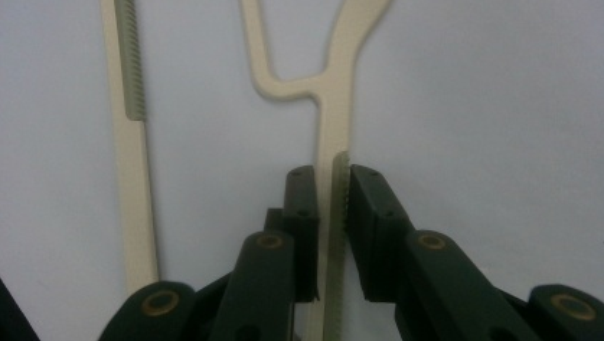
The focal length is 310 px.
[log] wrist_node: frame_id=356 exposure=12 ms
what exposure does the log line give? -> 12 ms
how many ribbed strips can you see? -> two
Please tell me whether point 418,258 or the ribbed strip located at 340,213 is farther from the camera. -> The ribbed strip located at 340,213
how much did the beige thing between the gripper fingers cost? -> i can't tell its price from a photo.
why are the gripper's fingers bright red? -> they aren't red, the gripper's fingers are black.
